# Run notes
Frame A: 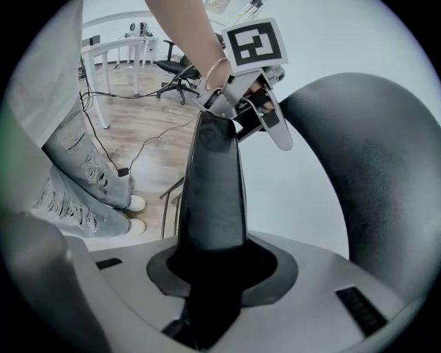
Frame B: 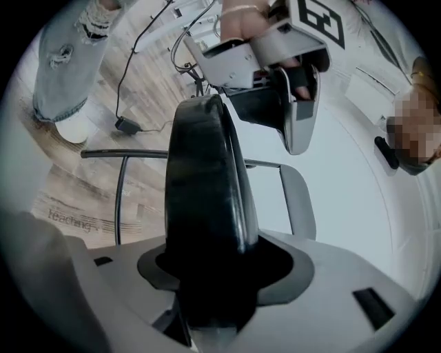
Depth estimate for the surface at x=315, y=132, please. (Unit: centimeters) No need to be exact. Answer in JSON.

{"result_cm": 98}

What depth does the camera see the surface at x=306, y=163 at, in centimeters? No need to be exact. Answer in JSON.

{"result_cm": 87}

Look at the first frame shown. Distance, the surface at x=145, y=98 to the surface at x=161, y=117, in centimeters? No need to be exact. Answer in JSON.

{"result_cm": 48}

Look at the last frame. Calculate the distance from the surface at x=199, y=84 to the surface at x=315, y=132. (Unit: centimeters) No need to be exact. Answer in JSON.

{"result_cm": 165}

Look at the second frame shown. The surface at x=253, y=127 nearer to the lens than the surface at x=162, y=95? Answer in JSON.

{"result": false}

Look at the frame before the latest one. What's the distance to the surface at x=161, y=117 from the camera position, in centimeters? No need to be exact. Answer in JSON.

{"result_cm": 95}

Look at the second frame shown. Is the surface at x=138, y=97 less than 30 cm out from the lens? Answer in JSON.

{"result": false}

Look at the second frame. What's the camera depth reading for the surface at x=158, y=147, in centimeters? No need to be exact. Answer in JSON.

{"result_cm": 57}

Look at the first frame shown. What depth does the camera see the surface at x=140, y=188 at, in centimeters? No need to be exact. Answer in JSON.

{"result_cm": 62}

